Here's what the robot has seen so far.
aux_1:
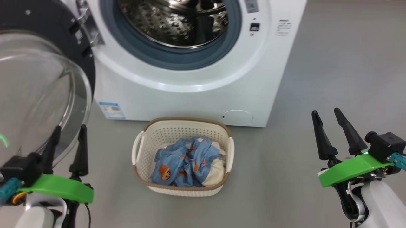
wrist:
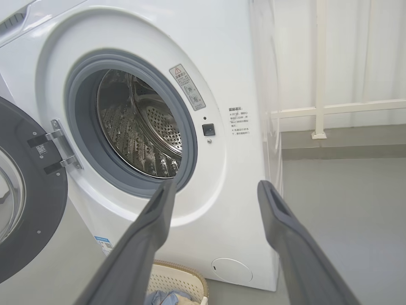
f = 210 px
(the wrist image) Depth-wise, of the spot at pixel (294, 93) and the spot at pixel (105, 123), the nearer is the spot at pixel (105, 123).
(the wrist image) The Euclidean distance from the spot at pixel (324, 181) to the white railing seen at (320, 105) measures 442 millimetres.
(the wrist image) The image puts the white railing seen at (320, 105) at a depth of 1126 millimetres.
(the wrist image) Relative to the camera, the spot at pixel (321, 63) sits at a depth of 1032 millimetres.
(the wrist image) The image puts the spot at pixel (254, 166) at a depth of 370 millimetres.
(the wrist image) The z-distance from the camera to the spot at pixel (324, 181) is 928 millimetres.
